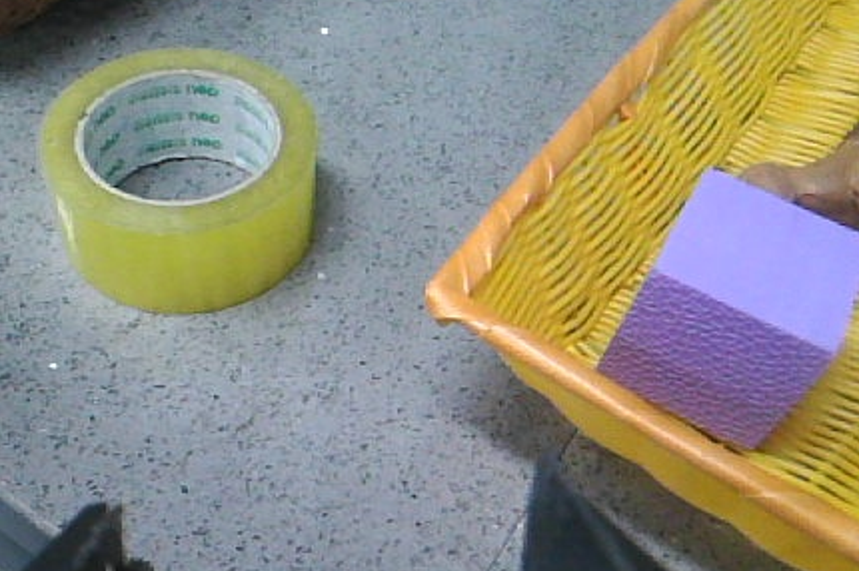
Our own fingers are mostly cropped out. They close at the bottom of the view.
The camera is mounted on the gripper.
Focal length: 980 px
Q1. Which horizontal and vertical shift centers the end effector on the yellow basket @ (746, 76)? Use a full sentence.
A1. The gripper is lined up with the yellow basket @ (746, 76) once it moves 19.6 centimetres to the right and 0.6 centimetres up.

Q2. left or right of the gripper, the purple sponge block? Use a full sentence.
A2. To center on the purple sponge block, the arm must translate right.

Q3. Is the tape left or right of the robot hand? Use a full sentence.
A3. Compared with the jaws, the tape is off to the left.

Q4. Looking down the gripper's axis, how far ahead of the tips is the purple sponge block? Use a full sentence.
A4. Along the tool axis, the purple sponge block sits beyond the tool tip by 19.1 centimetres.

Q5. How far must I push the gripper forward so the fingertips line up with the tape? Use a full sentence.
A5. In the gripper's forward direction, the gap from the tips to the tape measures 33.4 centimetres.

